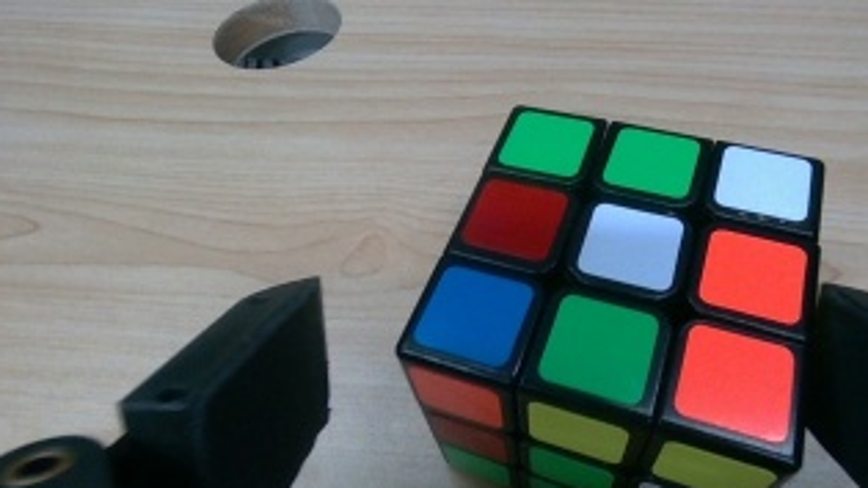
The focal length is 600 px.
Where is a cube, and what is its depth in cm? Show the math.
Pixel: (604, 340)
Opposite edges: (420, 298), (803, 365)
Apparent size = sqrt((803 - 420)^2 + (365 - 298)^2) = 389 px
True size: about 4.8 cm
Distance = focal length * true size / apparent size = 600 * 4.8 / 389 = 7.4 cm
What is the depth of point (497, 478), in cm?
12.5
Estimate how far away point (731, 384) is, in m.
0.070
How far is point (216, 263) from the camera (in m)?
0.168
